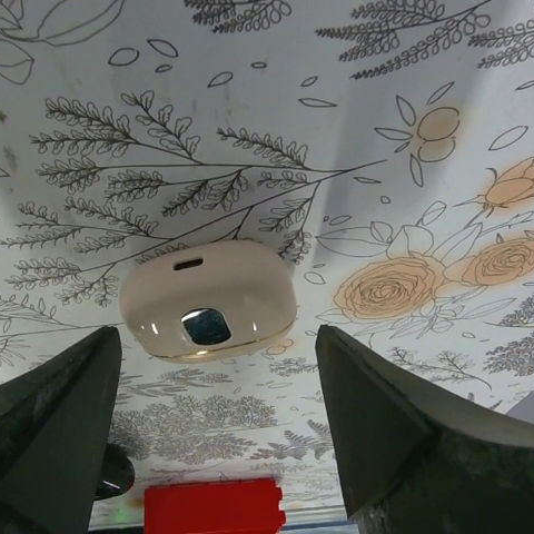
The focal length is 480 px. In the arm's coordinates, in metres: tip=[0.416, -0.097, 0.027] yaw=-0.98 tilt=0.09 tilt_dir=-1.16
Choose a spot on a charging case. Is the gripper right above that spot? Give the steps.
Charging case: at (207, 297)
Where the gripper would land: (217, 331)
Gap right in the picture ≈ -0.002 m
Gap up in the picture ≈ 0.018 m
Picture right, in the arm's axes = (cos(yaw), sin(yaw)) = (cos(-0.98), sin(-0.98)) = (0.557, -0.830)
Picture up, in the arm's axes = (-sin(yaw), cos(yaw)) = (0.830, 0.557)
Move = gap right · picture right + gap up · picture up = -0.002 · (0.557, -0.830) + 0.018 · (0.830, 0.557) = (0.014, 0.012) m
Target = tip + move = (0.416, -0.097) + (0.014, 0.012) = (0.430, -0.085) m
Length of the move = √(0.014² + 0.012²) = 0.018 m
Lined up (within 0.02 m)? 0.018 < 0.02, so yes
